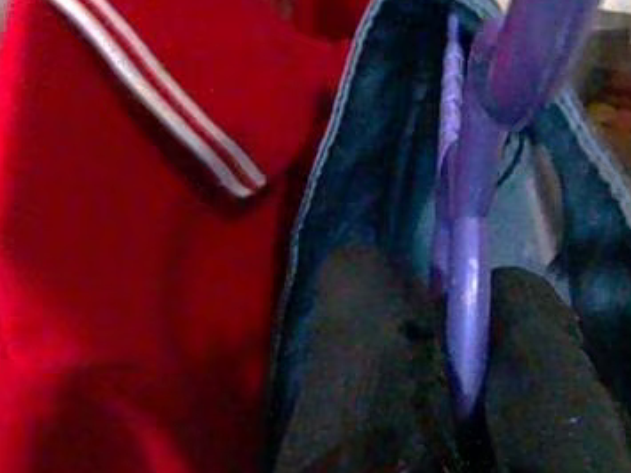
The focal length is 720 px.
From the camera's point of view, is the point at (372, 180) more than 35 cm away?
nope
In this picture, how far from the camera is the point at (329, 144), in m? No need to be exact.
0.17 m
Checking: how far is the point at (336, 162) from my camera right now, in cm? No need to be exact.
18 cm
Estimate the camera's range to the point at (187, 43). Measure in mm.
183 mm
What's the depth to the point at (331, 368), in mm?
68 mm
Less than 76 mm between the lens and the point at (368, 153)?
nope
